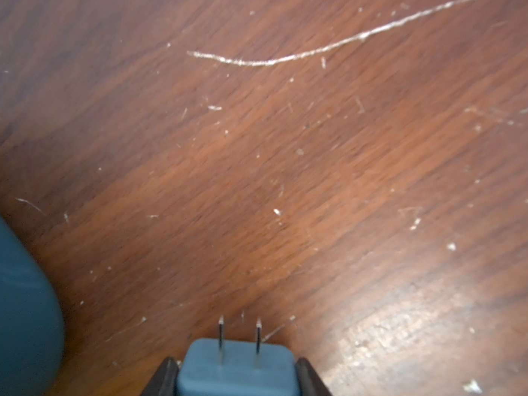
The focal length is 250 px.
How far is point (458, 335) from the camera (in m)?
0.091
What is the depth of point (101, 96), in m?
0.098
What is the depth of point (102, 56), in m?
0.096
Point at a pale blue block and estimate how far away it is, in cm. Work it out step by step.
Position in the image: (245, 391)
Edge pixels: (177, 381), (297, 381)
Apparent span = 297 - 177 = 120 px
Actual span ≈ 3.6 cm
Depth = focal length * actual span / apparent span = 250 * 3.6 / 120 = 7.5 cm
